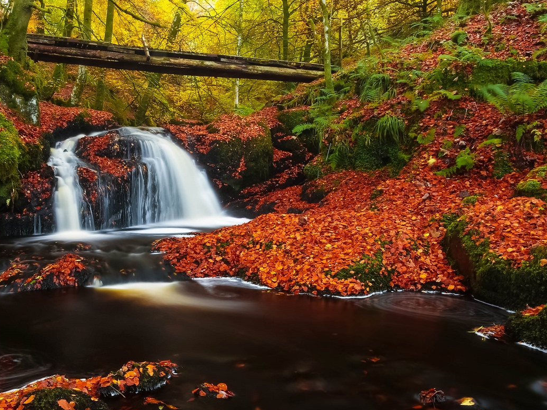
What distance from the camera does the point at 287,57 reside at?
18.5m

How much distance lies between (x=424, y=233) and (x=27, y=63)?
38.7 feet

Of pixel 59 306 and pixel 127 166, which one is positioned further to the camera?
pixel 127 166

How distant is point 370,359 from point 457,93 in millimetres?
8488

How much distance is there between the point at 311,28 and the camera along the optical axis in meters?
19.2

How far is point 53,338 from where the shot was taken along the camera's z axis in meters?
5.54

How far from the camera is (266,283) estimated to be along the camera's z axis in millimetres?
8612

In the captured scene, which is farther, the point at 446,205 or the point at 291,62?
the point at 291,62

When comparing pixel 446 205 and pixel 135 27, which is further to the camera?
pixel 135 27

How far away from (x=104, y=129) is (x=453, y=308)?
13.7 metres

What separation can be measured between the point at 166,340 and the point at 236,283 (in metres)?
3.15

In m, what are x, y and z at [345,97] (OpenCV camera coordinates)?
(2.01, -3.22, 15.34)

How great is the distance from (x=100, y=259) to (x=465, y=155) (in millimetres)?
7873

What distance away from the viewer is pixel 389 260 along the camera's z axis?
866cm

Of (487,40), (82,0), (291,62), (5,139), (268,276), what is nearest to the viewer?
(268,276)

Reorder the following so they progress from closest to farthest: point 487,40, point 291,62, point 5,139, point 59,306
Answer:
point 59,306 < point 5,139 < point 487,40 < point 291,62

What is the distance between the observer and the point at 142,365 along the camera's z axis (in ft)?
15.1

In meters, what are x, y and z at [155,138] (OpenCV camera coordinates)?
(-4.26, -2.33, 15.87)

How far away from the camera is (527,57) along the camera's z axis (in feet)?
39.5

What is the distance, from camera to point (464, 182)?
1039 cm

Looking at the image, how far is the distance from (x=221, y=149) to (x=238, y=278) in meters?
7.65

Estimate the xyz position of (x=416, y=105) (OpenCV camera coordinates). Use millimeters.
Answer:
(3305, -2338, 12513)

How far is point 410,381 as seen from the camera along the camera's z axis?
494 cm
